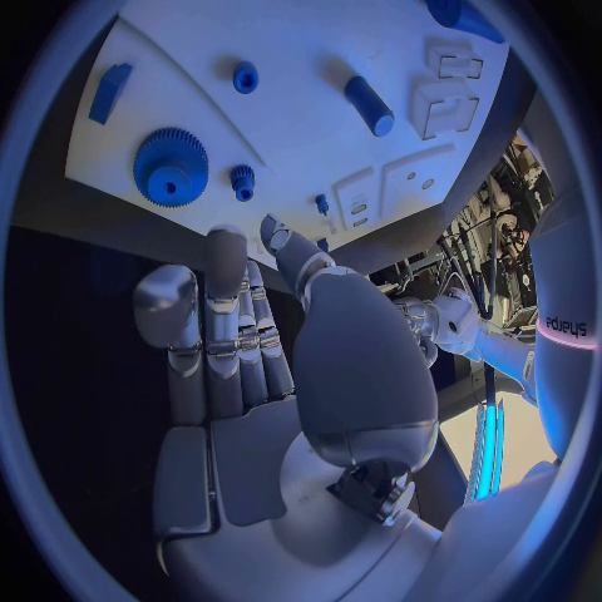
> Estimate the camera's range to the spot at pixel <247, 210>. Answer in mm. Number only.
176
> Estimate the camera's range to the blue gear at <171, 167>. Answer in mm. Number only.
81
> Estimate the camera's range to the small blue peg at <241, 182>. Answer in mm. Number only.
123
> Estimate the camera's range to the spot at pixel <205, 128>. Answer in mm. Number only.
84
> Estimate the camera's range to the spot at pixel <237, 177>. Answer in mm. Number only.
124
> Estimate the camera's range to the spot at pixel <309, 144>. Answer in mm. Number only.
119
